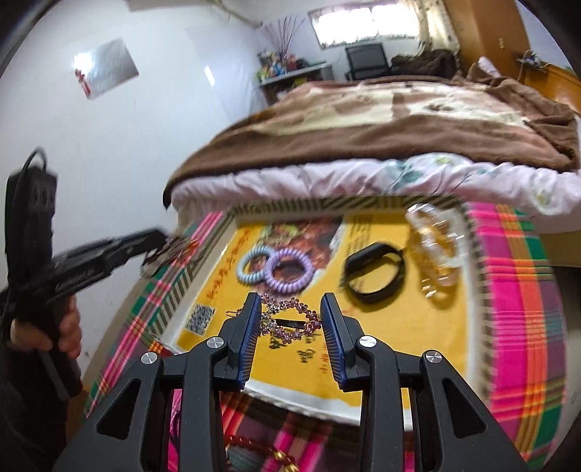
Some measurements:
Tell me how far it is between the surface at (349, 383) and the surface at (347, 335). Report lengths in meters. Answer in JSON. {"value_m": 0.021}
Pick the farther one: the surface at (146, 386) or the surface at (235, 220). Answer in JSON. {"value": "surface at (235, 220)"}
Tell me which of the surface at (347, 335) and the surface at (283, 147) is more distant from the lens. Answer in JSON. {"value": "surface at (283, 147)"}
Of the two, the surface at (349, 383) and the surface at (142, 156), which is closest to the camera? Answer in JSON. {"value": "surface at (349, 383)"}
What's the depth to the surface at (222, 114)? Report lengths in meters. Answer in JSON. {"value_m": 1.633}
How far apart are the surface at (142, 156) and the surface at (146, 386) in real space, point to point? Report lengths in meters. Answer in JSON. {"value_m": 1.489}
